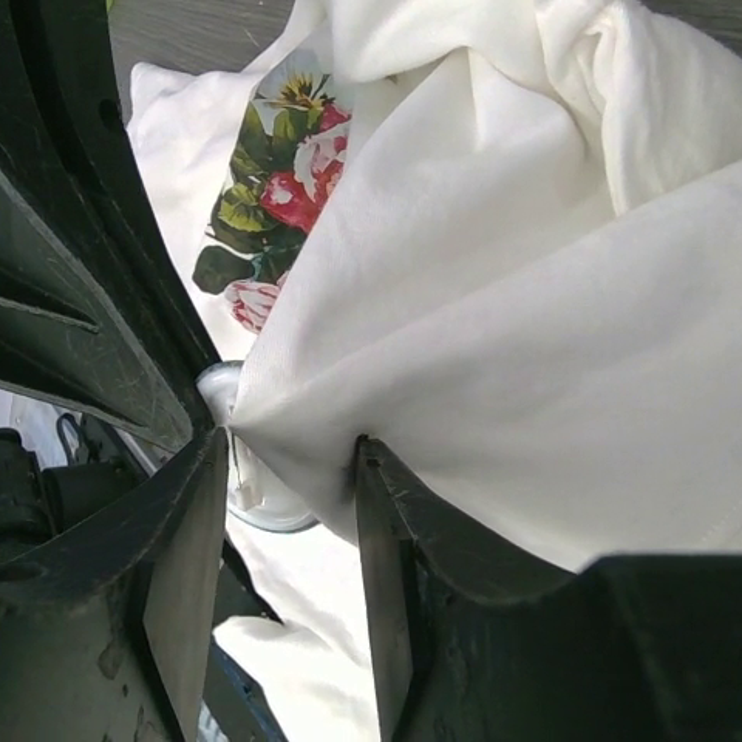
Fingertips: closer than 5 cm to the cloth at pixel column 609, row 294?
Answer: no
